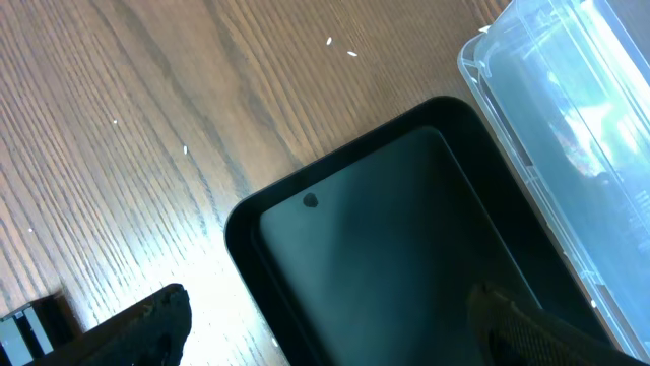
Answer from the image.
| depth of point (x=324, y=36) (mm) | 269 |
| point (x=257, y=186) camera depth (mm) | 254 |
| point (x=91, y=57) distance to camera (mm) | 256 |
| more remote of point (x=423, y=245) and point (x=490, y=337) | point (x=423, y=245) |
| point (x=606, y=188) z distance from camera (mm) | 266 |
